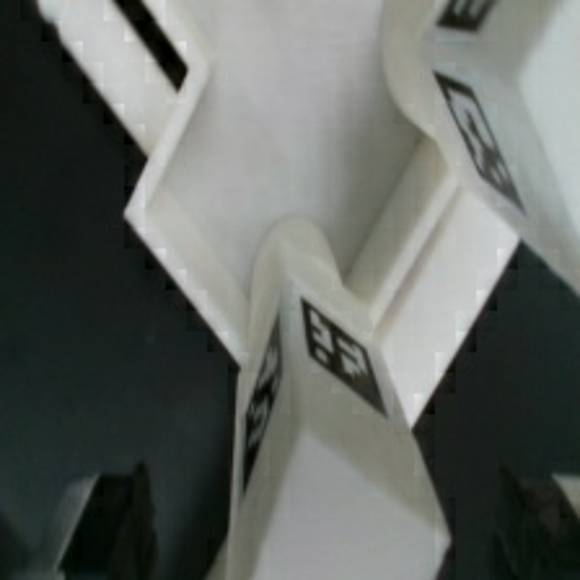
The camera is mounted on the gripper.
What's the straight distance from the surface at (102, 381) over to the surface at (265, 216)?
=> Looks like 7.2 cm.
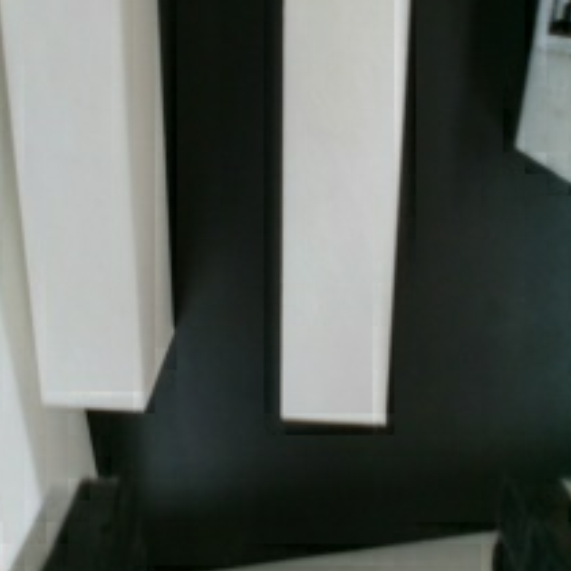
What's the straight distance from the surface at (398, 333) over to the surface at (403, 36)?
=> Looks like 6.4 cm.
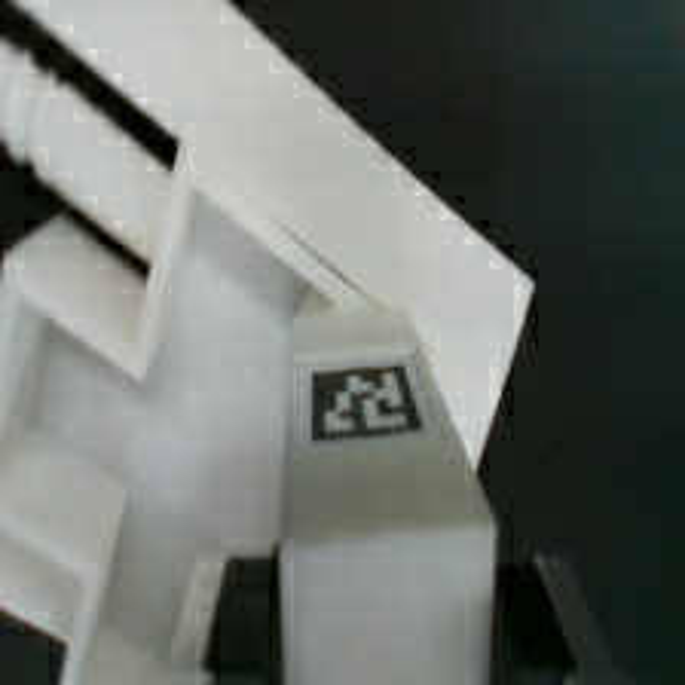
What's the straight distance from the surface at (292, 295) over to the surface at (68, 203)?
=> Looks like 6.5 cm.
